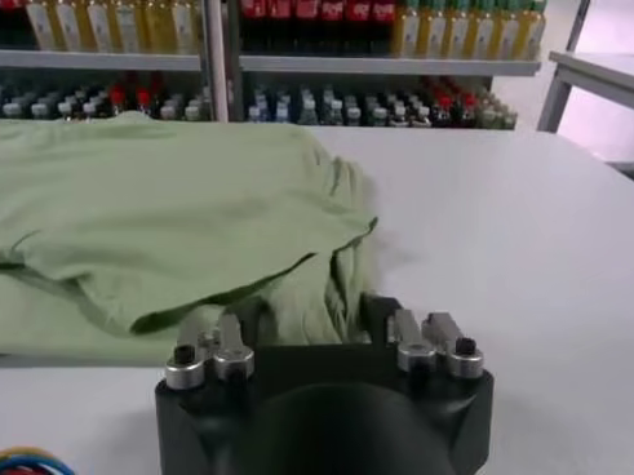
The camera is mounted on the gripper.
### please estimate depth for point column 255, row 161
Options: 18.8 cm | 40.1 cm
40.1 cm

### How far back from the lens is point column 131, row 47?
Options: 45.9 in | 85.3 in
45.9 in

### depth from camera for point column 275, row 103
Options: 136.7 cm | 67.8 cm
136.7 cm

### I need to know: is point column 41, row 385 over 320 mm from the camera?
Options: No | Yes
No

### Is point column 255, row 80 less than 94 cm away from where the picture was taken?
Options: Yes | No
No

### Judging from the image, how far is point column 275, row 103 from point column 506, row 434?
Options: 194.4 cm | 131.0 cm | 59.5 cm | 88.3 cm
131.0 cm

